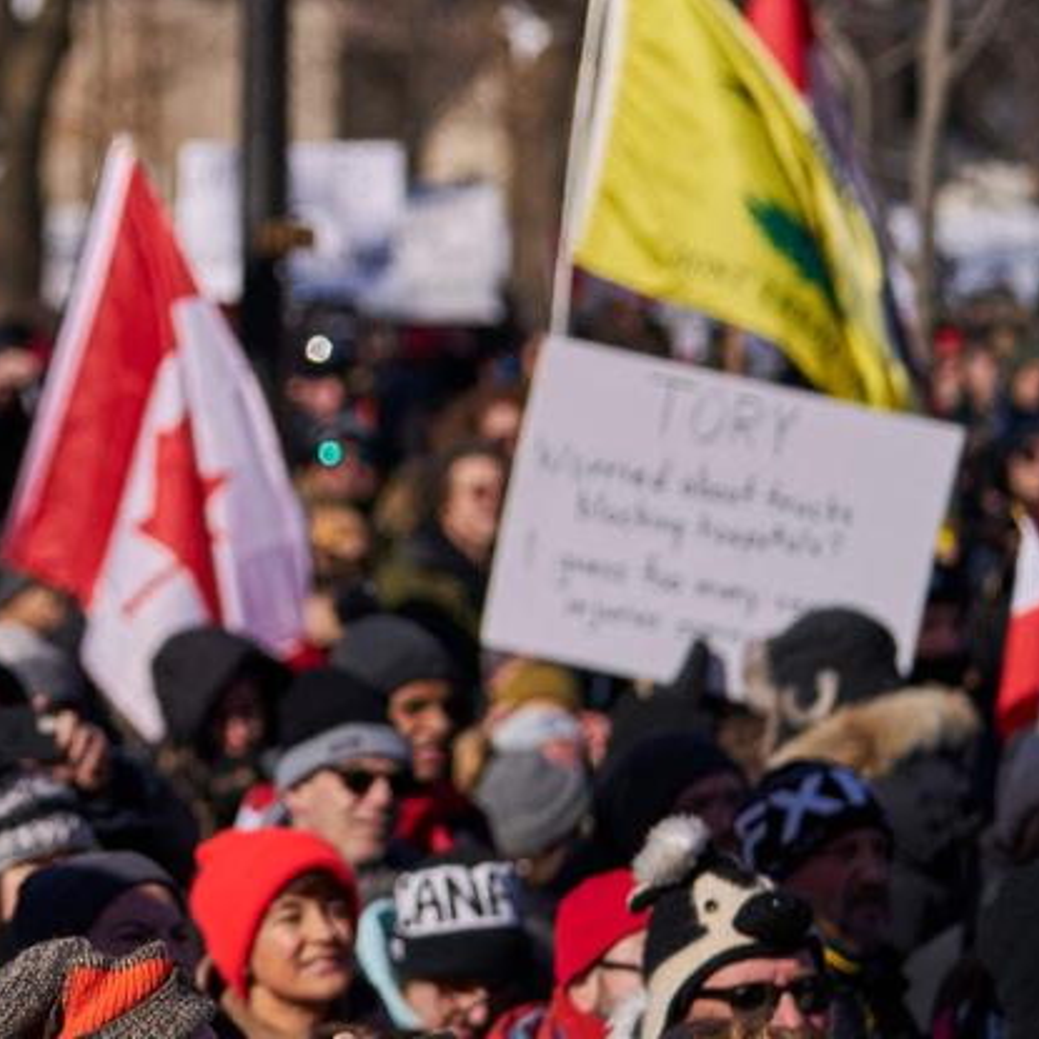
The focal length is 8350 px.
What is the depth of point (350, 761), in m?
13.523
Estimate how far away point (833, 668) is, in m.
15.961
